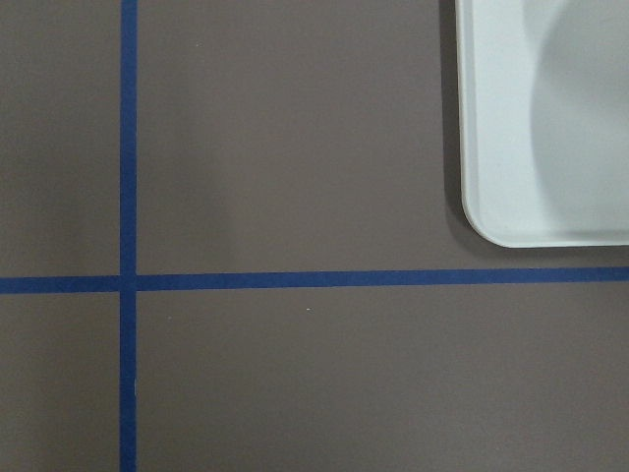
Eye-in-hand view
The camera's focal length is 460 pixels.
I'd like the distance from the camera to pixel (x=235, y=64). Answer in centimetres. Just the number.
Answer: 29.7
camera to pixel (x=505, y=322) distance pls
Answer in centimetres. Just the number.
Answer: 30.8
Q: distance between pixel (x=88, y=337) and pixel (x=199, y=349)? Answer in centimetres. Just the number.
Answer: 6.7
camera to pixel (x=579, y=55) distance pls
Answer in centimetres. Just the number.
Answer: 32.0
